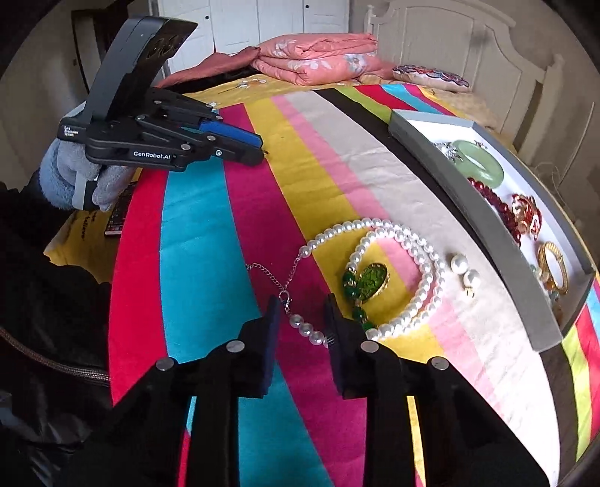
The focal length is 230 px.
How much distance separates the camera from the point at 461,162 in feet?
0.628

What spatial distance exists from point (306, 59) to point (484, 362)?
1.166m

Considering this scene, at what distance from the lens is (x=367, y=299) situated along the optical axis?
0.132m

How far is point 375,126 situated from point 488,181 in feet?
0.532

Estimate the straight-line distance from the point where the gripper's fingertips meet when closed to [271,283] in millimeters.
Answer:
28

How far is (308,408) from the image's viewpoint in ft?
0.325

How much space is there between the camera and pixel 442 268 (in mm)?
142

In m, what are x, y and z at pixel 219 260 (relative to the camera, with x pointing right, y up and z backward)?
(-0.057, -0.009, -0.153)

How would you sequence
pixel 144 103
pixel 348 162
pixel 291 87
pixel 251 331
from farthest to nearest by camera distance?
pixel 291 87
pixel 348 162
pixel 144 103
pixel 251 331

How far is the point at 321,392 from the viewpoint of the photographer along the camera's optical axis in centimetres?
10.4

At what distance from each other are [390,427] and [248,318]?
0.104 m

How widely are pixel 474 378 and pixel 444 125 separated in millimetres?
318

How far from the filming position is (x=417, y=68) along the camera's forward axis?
0.671 m

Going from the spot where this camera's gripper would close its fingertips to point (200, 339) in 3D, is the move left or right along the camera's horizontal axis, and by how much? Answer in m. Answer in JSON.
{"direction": "left", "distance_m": 0.062}

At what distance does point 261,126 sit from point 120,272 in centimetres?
23.6

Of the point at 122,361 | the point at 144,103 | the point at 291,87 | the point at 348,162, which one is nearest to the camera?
the point at 122,361

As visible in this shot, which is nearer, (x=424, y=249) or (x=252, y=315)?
(x=252, y=315)

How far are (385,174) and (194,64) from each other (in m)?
2.242

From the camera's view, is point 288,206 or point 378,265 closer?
point 378,265

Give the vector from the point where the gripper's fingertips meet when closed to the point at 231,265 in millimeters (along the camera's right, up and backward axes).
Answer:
(-48, 24, -21)

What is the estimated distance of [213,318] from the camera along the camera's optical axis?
12.9 centimetres

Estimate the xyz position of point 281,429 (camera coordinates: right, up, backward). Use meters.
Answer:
(-0.011, -0.094, -0.092)

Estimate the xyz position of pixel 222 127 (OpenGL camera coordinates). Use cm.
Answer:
(-7.2, 10.9, -18.1)

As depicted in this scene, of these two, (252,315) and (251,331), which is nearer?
(251,331)

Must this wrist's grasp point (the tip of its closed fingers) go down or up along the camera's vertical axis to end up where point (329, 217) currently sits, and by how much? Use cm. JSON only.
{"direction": "up", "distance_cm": 5.9}

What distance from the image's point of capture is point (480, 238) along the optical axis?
15.3cm

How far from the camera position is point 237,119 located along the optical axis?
0.290m
